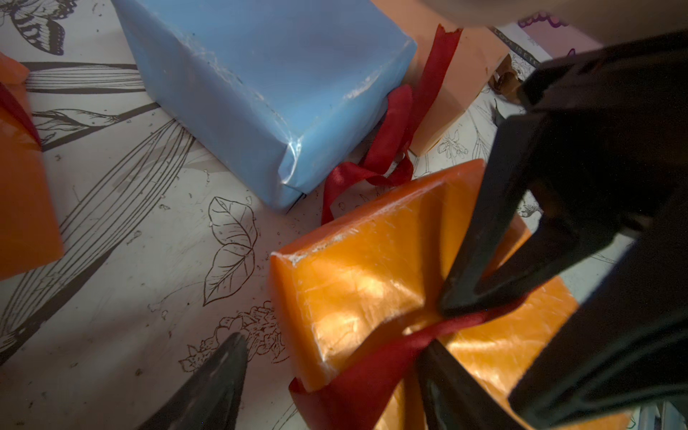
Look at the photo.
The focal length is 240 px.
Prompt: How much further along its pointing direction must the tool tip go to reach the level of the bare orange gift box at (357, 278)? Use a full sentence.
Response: For the fingertips to be even with the bare orange gift box at (357, 278), the arm must advance 12 mm.

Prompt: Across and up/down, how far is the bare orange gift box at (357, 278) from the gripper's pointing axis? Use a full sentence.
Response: Aligning the claw with the bare orange gift box at (357, 278) in gripper coordinates takes 10 mm to the right and 23 mm up.

